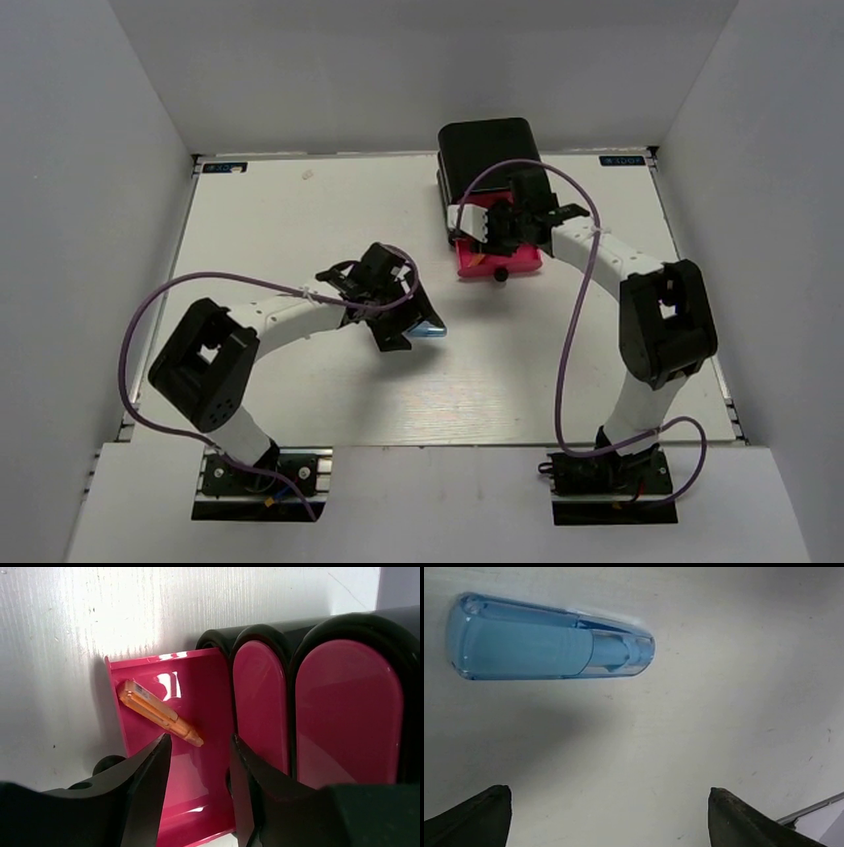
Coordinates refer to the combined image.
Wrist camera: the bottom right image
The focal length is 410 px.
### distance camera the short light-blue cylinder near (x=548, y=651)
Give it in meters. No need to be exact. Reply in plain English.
Looks like 0.14 m.

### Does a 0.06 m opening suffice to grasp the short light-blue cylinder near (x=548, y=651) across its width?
Yes.

